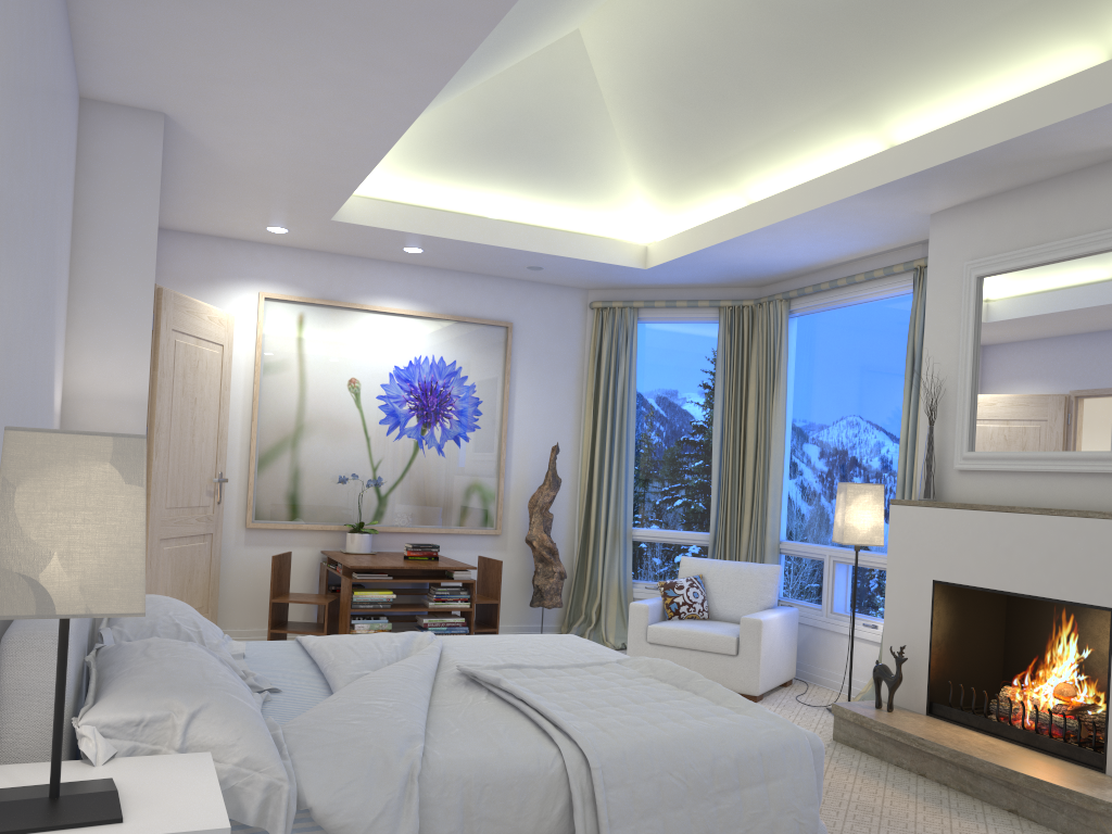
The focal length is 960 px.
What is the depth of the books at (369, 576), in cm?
545.1
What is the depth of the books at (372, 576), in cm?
545.1
